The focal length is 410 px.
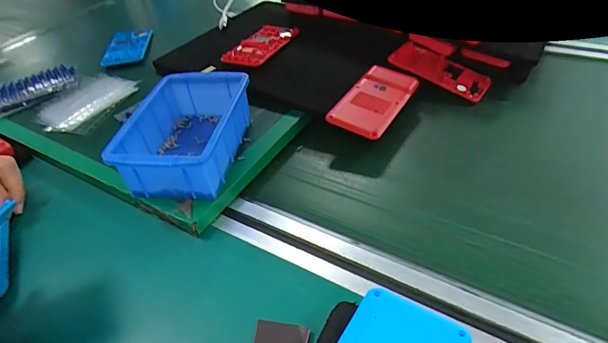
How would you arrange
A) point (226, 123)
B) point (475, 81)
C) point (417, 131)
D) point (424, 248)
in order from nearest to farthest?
point (424, 248) → point (226, 123) → point (417, 131) → point (475, 81)

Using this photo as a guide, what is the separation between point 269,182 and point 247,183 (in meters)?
0.02

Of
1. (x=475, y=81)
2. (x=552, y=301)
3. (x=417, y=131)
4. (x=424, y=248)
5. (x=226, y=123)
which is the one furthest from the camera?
(x=475, y=81)

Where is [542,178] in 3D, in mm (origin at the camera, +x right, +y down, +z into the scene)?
(223, 6, 385)

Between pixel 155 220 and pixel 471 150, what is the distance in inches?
12.67

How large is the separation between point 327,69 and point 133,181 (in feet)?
0.97

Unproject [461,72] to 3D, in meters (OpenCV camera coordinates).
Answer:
(0.197, -0.124, 0.519)

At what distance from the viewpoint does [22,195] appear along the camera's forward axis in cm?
42.5

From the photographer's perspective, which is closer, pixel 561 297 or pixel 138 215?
pixel 561 297

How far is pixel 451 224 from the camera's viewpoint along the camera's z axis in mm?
358

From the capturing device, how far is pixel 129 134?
1.272 feet

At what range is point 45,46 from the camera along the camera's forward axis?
0.84 meters

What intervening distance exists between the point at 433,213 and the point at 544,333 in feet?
0.41

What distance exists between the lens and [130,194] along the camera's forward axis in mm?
396

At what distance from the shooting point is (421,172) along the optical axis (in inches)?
16.14

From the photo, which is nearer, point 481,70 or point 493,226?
point 493,226

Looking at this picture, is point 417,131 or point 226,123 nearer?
point 226,123

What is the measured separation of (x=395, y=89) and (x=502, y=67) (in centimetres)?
15.6

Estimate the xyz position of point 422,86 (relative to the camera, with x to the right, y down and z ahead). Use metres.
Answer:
(0.142, -0.102, 0.499)

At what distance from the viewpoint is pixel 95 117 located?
49.7 cm

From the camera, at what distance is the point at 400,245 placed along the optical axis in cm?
34.5

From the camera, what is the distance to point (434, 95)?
0.49 meters

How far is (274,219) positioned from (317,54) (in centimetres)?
28.2
